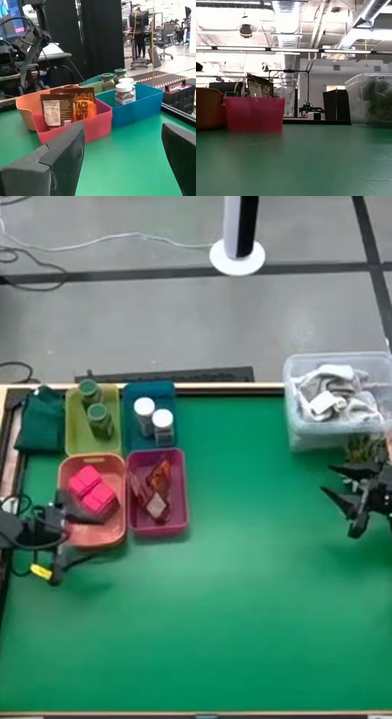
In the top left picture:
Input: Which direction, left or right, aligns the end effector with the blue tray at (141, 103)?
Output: The blue tray at (141, 103)? right.
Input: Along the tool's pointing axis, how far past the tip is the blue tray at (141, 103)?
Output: 35.7cm.
